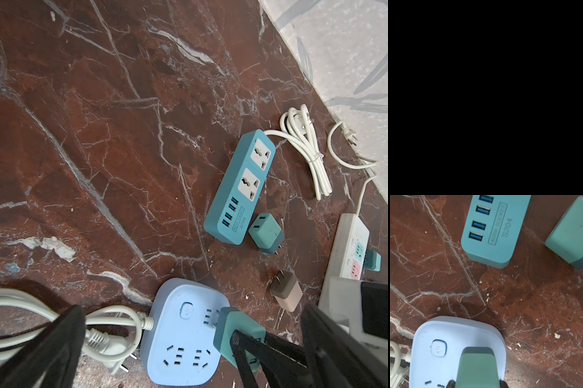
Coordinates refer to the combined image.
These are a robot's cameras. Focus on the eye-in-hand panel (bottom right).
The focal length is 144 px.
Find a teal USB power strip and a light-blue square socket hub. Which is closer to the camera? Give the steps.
Teal USB power strip: pixel (497, 220), depth ≈ 12.7 cm
Light-blue square socket hub: pixel (435, 370), depth ≈ 15.0 cm
Comparison: 12.7 < 15.0
Closer to the camera: teal USB power strip
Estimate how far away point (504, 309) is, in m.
0.17
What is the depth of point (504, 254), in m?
0.13
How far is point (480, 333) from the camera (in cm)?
14.0
